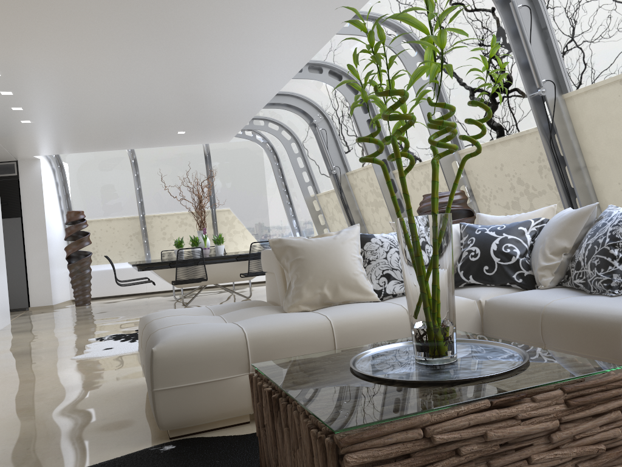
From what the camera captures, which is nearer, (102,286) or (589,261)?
(589,261)

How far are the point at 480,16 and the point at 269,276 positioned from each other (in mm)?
3289

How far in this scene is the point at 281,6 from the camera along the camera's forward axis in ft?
15.2

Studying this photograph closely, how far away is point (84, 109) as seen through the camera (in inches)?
286

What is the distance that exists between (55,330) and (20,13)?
4169 mm

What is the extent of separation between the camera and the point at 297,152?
1074 centimetres

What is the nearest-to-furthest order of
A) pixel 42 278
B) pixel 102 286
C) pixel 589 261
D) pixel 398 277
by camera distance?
pixel 589 261, pixel 398 277, pixel 42 278, pixel 102 286

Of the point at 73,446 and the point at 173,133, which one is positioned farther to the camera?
the point at 173,133

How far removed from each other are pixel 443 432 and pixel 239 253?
739cm

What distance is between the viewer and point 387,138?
2037 millimetres

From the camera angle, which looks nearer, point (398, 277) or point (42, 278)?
point (398, 277)

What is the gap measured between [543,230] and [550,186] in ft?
6.74

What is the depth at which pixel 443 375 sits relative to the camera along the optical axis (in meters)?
1.72

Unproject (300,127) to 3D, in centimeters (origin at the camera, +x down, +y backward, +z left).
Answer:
(-195, -995, 20)

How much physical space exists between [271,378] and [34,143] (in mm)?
8752

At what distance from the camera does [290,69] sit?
637 cm

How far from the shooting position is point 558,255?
3.06 metres

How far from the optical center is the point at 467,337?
226 cm

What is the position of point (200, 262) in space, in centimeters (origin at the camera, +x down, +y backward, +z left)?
(42, -770, 158)

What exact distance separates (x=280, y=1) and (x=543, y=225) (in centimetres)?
279

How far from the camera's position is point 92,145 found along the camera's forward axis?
9654 mm

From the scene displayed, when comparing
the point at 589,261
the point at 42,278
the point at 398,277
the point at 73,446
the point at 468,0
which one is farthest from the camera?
the point at 42,278

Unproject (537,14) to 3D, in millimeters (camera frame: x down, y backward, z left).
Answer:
(-1859, -4573, -1921)
